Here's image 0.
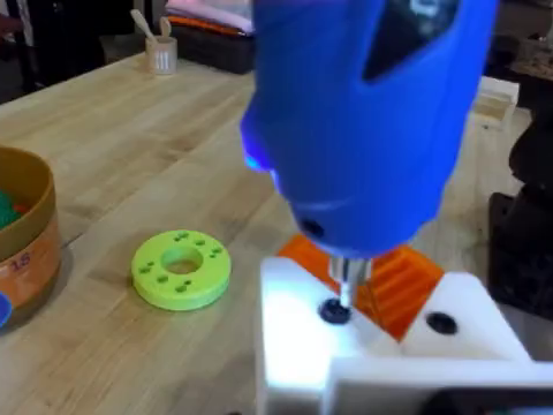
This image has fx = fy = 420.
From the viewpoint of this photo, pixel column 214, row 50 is 84 centimeters away.
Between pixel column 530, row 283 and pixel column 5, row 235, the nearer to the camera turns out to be pixel column 5, row 235.
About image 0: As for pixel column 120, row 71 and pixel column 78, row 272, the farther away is pixel column 120, row 71.
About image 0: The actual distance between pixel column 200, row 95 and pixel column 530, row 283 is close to 56 centimeters.
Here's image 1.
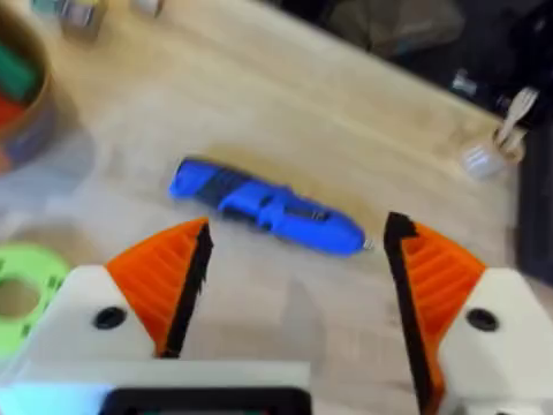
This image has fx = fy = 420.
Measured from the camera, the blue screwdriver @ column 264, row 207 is 41 centimeters away.
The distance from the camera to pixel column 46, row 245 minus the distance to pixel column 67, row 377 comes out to 28 centimeters.
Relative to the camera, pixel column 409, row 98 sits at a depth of 59 centimeters.
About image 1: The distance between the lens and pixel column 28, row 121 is 31 centimeters.
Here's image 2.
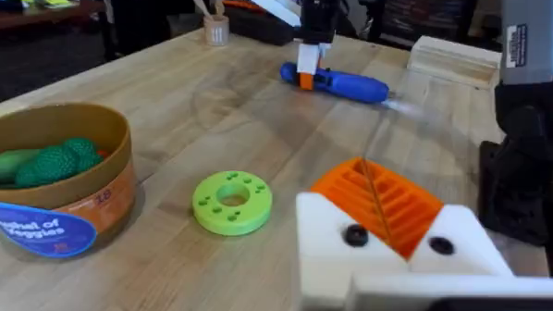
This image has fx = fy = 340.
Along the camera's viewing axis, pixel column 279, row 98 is 63 centimeters out.
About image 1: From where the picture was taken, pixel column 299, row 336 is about 42 centimeters away.
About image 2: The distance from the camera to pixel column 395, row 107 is 64 centimeters.
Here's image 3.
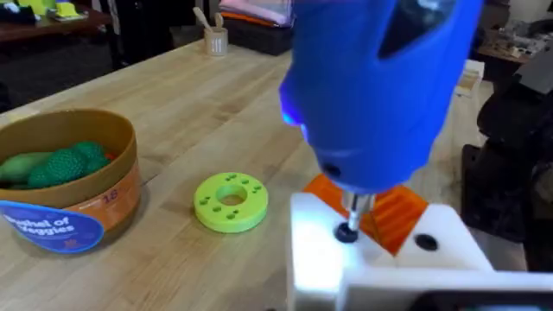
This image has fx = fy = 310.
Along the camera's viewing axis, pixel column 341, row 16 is 8 centimeters out.
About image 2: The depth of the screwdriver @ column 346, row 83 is 62 centimeters.
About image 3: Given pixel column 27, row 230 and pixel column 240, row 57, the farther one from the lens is pixel column 240, row 57.
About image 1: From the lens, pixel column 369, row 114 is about 55 centimeters away.
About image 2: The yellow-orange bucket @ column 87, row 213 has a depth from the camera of 30 centimeters.
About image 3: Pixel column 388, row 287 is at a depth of 7 centimeters.
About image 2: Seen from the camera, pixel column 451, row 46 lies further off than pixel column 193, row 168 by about 37 centimeters.
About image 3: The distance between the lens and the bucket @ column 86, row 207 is 29 centimeters.
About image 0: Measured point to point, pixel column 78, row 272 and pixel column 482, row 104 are 75 centimeters apart.
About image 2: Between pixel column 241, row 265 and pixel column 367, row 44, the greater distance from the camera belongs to pixel column 367, row 44.
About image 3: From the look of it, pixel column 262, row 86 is 69 centimeters from the camera.
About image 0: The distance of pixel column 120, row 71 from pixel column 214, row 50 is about 19 centimeters.
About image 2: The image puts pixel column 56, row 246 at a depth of 30 centimeters.
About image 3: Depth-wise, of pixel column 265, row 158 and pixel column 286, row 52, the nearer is pixel column 265, row 158.
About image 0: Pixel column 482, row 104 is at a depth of 81 centimeters.
